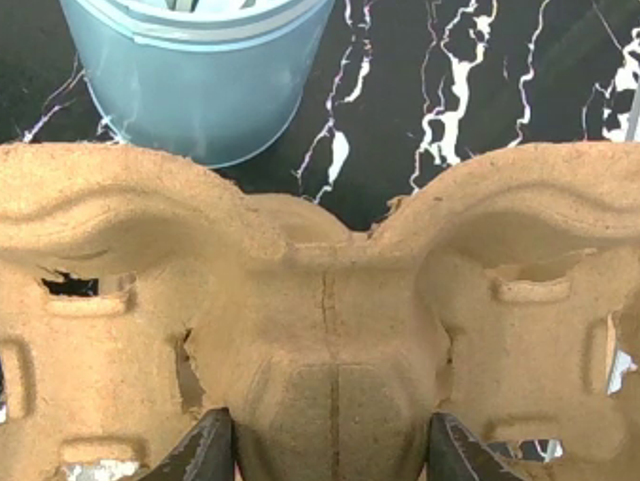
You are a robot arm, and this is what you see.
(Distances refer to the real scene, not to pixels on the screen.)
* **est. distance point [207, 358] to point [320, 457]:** 4 cm
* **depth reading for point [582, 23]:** 42 cm
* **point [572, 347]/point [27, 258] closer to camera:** point [27, 258]
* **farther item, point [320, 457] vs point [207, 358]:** point [207, 358]
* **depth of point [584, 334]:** 18 cm
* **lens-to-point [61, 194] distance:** 13 cm
